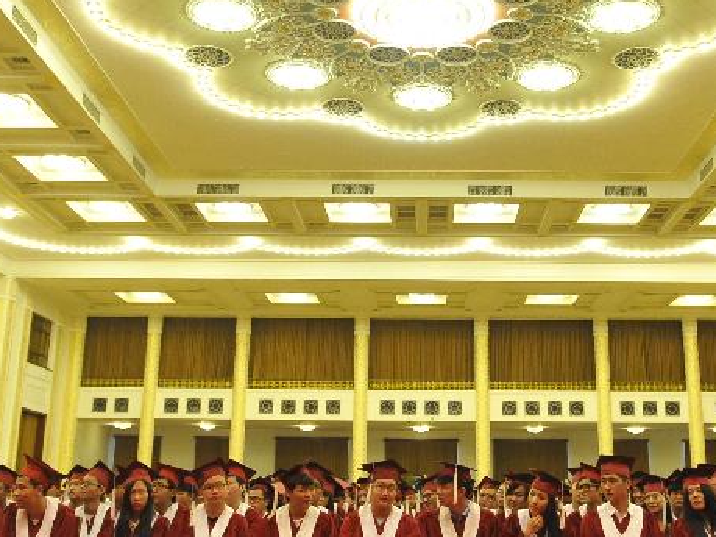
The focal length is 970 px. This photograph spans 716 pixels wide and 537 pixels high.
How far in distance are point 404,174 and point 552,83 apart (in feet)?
11.1

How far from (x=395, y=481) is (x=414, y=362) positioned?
1099 centimetres

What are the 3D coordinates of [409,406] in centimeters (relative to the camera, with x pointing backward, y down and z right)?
(-1790, 254, 96)

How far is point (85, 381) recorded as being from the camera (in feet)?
60.8

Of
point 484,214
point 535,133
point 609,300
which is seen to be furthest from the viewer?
point 609,300

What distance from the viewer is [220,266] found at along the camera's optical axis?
52.8 ft

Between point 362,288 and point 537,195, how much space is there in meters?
4.37

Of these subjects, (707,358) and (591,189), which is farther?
(707,358)

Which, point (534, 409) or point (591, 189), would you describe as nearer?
point (591, 189)

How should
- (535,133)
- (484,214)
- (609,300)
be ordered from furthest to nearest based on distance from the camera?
1. (609,300)
2. (484,214)
3. (535,133)

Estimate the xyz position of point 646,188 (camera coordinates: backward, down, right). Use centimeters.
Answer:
(-1292, -109, 392)

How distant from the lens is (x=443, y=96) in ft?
33.8

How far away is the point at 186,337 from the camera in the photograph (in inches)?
735

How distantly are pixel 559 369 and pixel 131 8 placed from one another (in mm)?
11590

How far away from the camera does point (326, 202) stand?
13.6 meters

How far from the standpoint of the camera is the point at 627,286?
1594 centimetres

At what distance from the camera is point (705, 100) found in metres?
10.4

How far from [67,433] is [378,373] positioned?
5.77 m

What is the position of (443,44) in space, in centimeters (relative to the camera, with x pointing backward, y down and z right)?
(-918, -215, 82)

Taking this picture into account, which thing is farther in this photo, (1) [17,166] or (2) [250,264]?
(2) [250,264]

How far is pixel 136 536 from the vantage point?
7.16 m

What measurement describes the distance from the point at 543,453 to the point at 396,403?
3.58 m

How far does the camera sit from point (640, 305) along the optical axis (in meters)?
17.2
